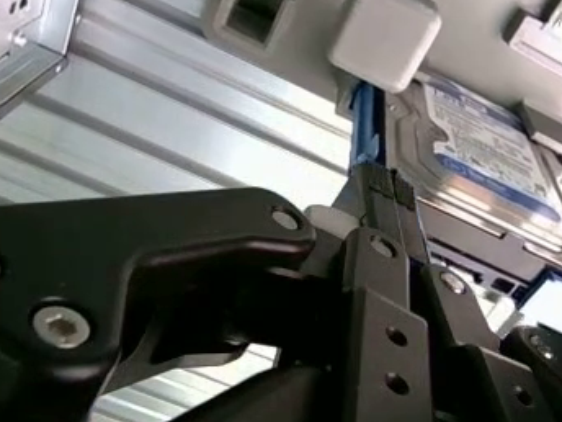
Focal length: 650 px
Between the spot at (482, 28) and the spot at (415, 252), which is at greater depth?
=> The spot at (482, 28).
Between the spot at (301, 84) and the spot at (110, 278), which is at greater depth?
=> The spot at (301, 84).
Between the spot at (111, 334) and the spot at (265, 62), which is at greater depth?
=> The spot at (265, 62).
